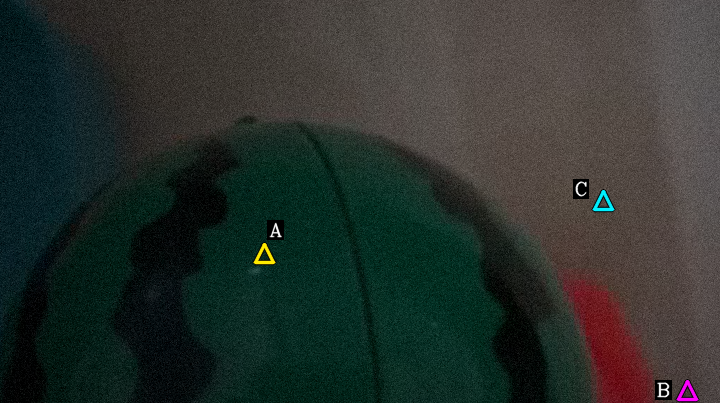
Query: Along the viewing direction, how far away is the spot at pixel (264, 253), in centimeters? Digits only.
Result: 7.0
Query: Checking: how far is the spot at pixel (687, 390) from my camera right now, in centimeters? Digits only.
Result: 25.8
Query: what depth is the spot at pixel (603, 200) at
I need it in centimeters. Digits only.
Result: 25.7
